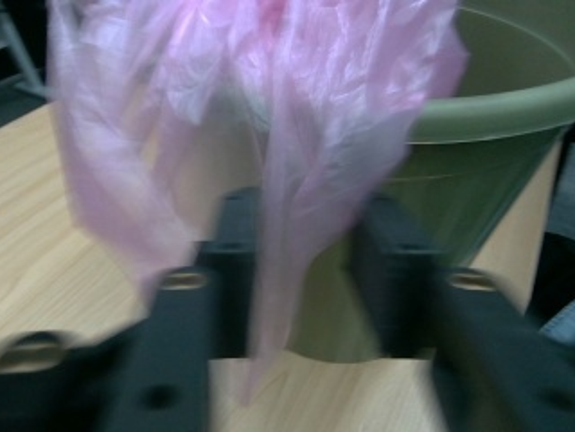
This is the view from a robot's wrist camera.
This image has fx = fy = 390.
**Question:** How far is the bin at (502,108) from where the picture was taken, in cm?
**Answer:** 10.4 centimetres.

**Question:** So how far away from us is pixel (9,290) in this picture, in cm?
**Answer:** 30.2 centimetres.

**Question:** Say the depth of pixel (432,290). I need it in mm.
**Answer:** 78 millimetres.

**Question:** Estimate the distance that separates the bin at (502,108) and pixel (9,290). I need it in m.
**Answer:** 0.353 metres.

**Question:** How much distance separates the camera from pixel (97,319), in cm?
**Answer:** 28.3 centimetres.

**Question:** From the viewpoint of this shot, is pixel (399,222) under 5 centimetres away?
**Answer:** No.

